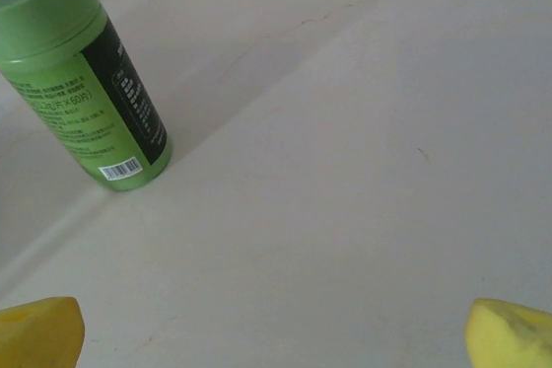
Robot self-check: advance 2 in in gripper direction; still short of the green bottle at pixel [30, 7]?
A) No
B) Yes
B)
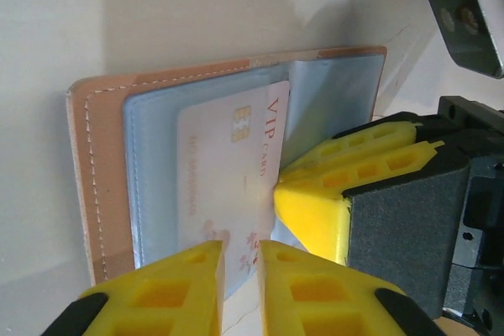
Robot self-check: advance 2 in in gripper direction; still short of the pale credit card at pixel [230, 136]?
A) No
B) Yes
A)
